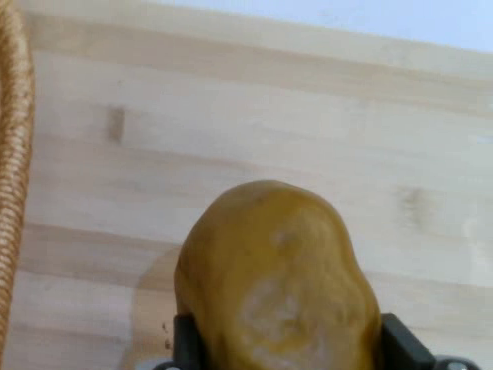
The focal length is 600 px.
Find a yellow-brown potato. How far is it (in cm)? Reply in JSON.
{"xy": [274, 287], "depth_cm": 15.9}
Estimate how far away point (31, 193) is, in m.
0.29
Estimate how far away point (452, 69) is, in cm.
32.8
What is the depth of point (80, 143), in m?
0.30
